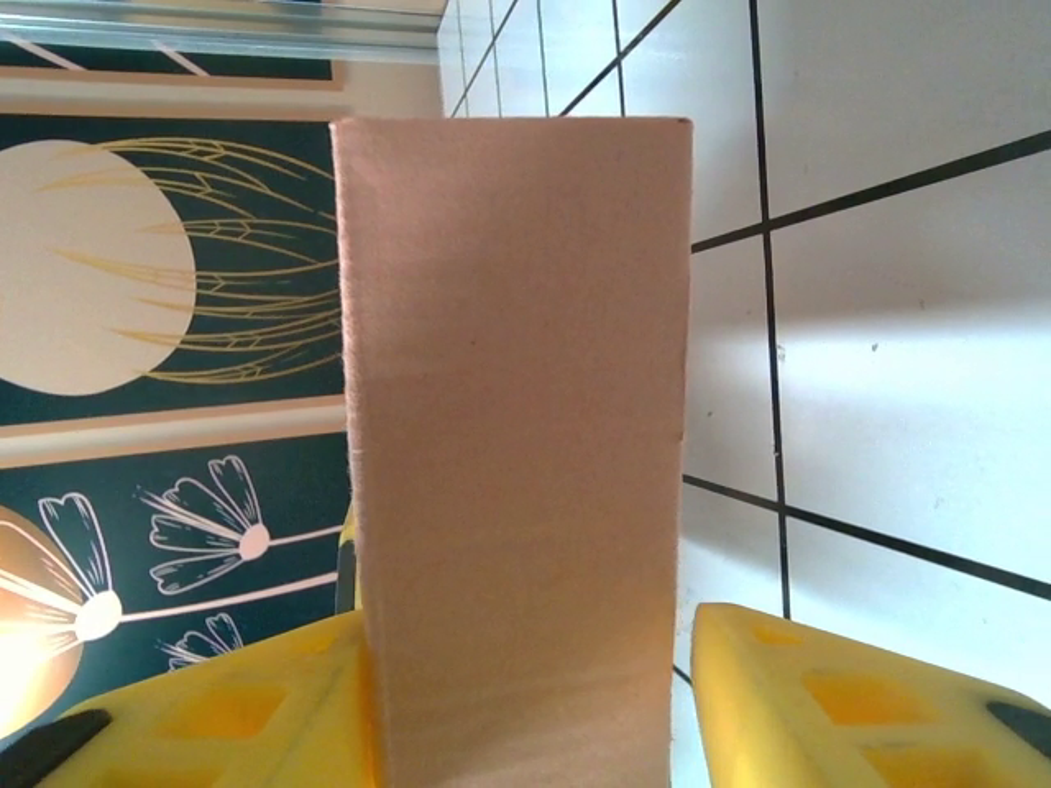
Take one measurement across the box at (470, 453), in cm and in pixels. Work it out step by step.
True size ≈ 4.0 cm
Opposite edges: (350, 453), (682, 453)
Size in the image = 682 - 350 = 332 px
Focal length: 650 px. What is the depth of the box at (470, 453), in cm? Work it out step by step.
Depth = focal length · true size / size in the image = 650 · 4.0 / 332 = 7.8 cm
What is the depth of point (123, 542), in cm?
68.7
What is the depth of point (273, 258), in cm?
71.5
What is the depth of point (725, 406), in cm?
26.0
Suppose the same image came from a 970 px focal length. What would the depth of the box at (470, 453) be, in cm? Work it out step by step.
Depth = focal length · true size / size in the image = 970 · 4.0 / 332 = 11.7 cm
